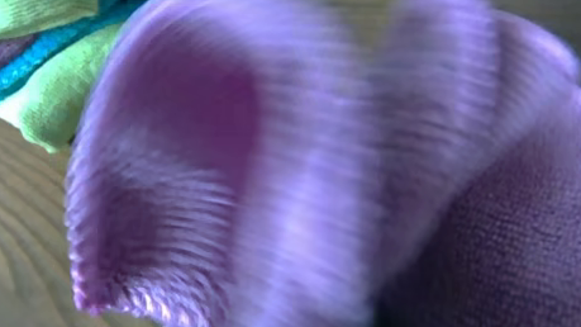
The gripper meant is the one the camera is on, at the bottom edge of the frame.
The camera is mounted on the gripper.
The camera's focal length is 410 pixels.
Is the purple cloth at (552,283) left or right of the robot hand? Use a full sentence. To grasp the purple cloth at (552,283), the jaws have to slide right.
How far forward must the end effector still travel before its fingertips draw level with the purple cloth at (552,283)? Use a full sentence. The gripper's remaining advance to be level with the purple cloth at (552,283) is 0.007 meters.
